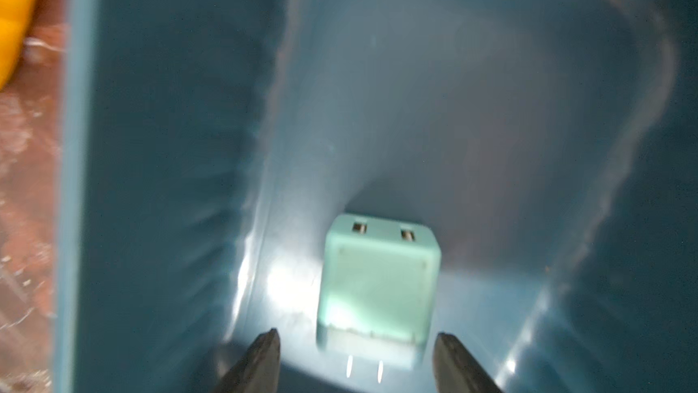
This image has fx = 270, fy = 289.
distance, fingertips to the blue bin at (507, 94): 10 centimetres.
